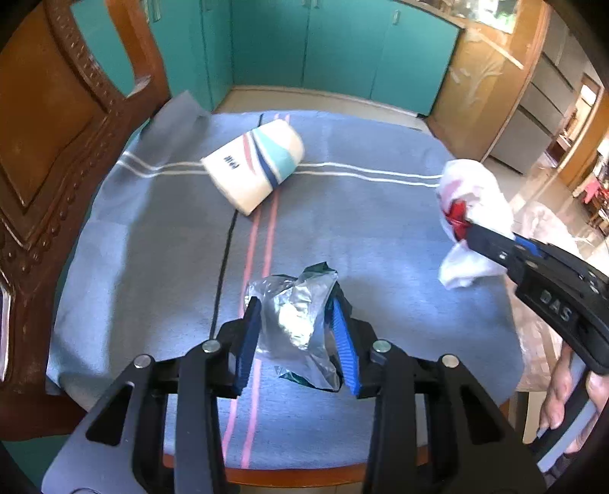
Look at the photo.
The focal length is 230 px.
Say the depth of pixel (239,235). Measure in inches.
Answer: 7.7 inches
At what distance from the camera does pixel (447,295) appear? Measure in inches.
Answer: 6.7 inches
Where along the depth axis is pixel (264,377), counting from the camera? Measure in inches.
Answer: 5.5 inches
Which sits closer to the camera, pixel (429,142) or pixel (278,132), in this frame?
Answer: pixel (278,132)
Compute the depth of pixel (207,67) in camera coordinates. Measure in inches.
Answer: 31.2 inches
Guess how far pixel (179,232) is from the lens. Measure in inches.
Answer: 7.7 inches
